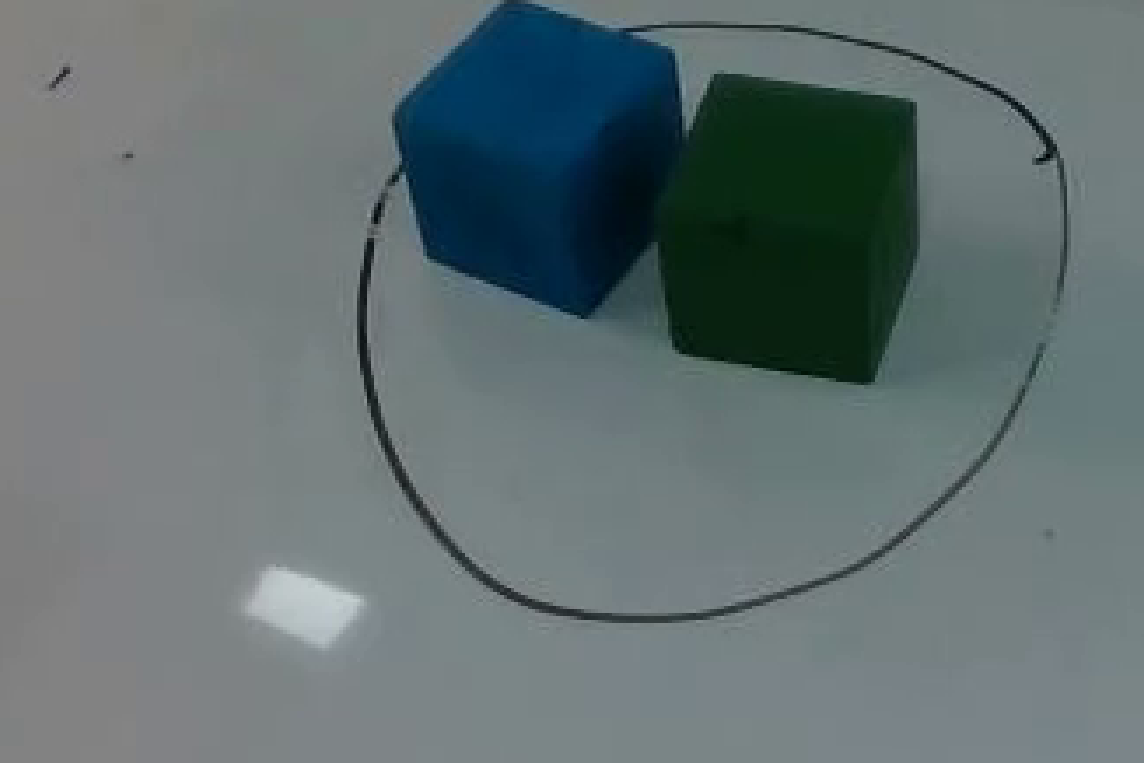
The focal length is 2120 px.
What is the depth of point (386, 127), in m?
0.573
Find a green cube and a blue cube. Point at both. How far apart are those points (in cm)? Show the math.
Green cube: at (792, 225), depth ≈ 46.5 cm
Blue cube: at (533, 148), depth ≈ 48.5 cm
Gap in the image plane ≈ 6.2 cm
Depth gap = 48.5 − 46.5 = 2.0 cm
Distance = √(gap in the image plane² + depth gap²) = √(6.2² + 2.0²) = 6.5 cm
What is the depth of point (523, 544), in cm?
47.5
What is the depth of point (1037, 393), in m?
0.498
